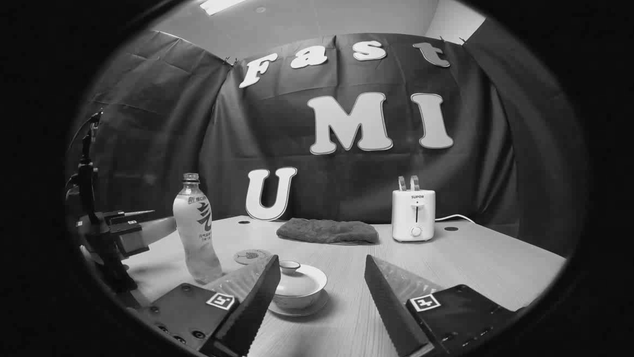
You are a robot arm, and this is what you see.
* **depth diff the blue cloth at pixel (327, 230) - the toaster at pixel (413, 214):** 12.7 cm
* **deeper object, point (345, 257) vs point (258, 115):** Point (258, 115)
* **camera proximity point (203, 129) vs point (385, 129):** Point (385, 129)
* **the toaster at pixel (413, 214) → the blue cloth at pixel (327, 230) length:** 28.0 cm
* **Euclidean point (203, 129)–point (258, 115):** 45.4 cm
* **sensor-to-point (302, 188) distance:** 87.2 cm
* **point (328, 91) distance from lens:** 82.3 cm
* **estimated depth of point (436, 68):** 58.8 cm
